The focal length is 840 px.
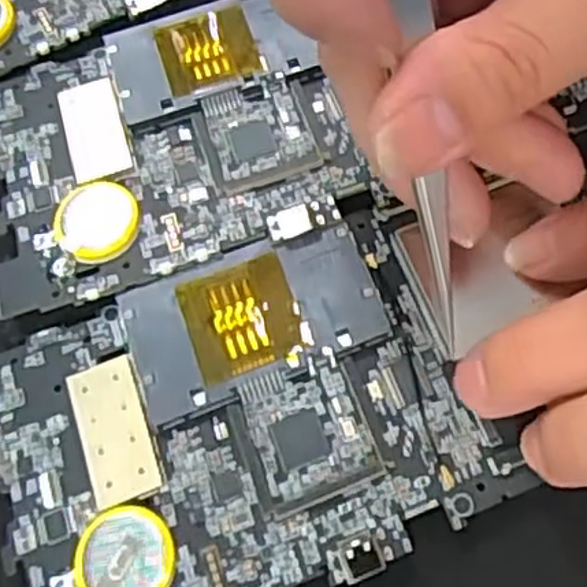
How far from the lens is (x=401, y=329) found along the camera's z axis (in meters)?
0.198

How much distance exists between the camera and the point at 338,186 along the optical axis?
0.205 metres

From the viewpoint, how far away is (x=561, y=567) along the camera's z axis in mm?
190

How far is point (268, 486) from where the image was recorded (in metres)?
0.190

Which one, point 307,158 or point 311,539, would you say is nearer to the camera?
point 311,539

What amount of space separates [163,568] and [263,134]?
0.102 metres

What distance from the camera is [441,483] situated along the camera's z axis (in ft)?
0.613

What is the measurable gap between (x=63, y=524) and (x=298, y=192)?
0.293 feet

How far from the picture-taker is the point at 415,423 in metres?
0.191

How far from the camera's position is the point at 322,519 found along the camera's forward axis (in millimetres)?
187

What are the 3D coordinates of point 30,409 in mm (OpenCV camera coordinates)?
(-59, 25, 199)

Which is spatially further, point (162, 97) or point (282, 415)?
point (162, 97)

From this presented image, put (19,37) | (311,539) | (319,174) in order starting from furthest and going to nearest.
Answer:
(19,37), (319,174), (311,539)

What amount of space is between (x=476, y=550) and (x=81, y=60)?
0.159m

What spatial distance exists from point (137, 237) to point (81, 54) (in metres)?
0.062

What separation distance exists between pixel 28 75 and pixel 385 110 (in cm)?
12.2

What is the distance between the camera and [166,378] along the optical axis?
0.195 m

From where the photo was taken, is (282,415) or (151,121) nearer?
(282,415)

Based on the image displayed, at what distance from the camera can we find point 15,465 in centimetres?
19.5

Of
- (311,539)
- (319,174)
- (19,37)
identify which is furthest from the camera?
(19,37)

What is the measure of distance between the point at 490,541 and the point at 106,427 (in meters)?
0.088

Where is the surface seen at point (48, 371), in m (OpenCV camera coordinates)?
(-0.056, 0.017, 0.201)

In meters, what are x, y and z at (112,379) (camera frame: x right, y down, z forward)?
(-0.040, 0.018, 0.196)
